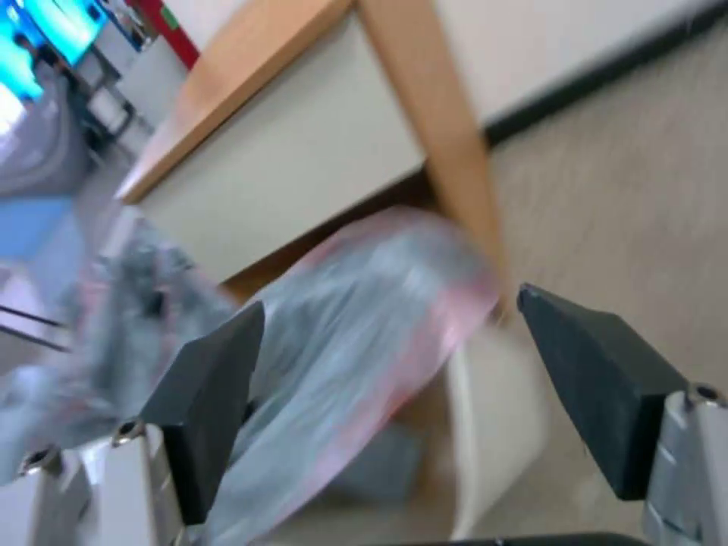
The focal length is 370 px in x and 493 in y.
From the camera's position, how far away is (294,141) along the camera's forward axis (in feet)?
1.307

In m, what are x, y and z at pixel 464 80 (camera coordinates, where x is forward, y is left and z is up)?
(0.655, -0.179, 0.257)

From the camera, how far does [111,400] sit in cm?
83.8

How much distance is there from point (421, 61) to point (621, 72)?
419mm

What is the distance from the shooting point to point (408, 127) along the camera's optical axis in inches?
15.20

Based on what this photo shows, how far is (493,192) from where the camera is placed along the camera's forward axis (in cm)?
67.4

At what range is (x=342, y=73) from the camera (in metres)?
0.350

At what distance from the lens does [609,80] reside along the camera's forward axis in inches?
24.76

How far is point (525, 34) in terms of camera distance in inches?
23.60

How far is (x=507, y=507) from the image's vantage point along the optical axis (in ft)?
1.478

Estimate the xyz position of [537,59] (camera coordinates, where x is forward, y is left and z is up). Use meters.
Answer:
(0.622, -0.294, 0.272)
